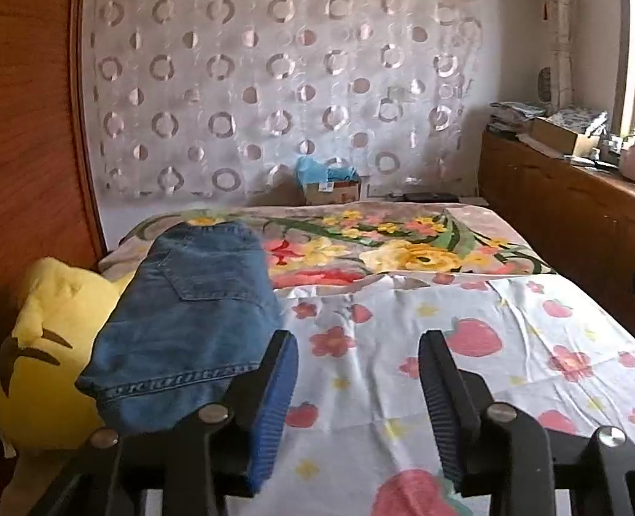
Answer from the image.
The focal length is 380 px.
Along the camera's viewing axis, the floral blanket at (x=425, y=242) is one hundred twenty-eight centimetres out.
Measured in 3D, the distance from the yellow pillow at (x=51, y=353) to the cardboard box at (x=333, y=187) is one hundred sixty-six centimetres.
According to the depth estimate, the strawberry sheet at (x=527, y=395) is thirty-five centimetres from the camera.
